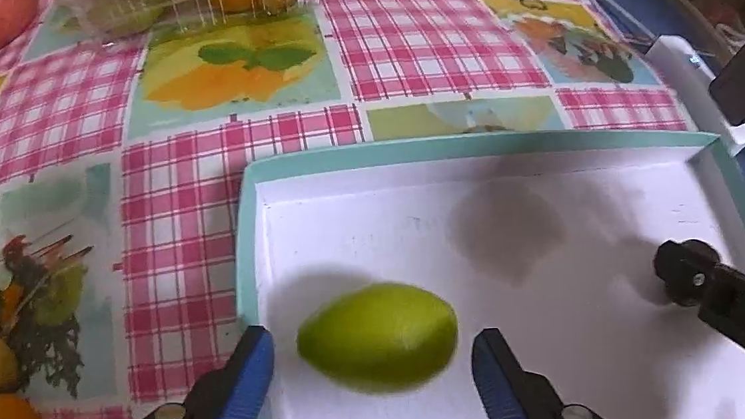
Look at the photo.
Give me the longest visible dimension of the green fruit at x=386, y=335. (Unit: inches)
2.0 inches
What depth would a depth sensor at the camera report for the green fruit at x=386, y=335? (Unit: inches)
4.7 inches
